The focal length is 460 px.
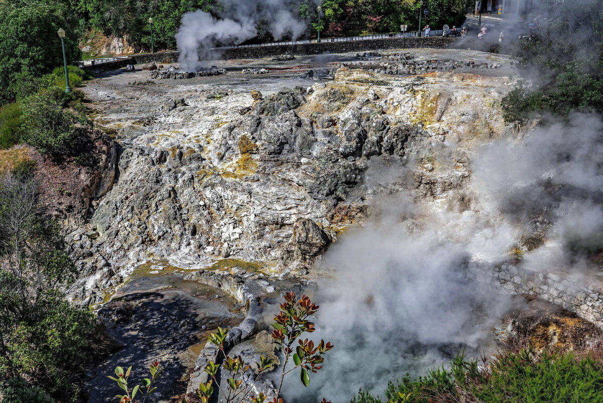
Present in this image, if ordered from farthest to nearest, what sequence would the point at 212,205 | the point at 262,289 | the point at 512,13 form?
the point at 512,13
the point at 212,205
the point at 262,289

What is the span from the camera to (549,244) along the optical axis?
9547 millimetres

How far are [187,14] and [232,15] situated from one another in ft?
8.40

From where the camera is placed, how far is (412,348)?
7.69 meters

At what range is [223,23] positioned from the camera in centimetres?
2400

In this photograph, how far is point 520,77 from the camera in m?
12.5

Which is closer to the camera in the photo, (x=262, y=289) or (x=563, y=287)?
(x=563, y=287)

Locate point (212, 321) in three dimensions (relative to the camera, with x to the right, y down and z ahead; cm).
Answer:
(-175, 235, 907)

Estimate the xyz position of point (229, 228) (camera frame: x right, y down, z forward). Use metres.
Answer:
(-1.81, 0.67, 11.62)

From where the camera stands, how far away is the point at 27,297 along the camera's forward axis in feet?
25.5

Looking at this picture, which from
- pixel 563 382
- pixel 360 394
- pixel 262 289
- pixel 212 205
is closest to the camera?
pixel 563 382

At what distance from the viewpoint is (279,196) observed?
11.8m

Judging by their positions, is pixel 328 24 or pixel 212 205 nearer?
pixel 212 205

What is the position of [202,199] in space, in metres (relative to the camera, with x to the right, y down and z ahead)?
(-2.59, -0.04, 12.12)

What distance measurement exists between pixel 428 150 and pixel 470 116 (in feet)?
4.61

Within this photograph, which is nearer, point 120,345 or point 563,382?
point 563,382

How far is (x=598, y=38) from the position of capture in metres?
10.5

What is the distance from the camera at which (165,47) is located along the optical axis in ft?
98.5

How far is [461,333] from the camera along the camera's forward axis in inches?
311

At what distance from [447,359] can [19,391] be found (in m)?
6.06

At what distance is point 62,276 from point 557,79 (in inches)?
448

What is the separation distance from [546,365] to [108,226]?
400 inches

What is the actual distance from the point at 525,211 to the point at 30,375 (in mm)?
9768
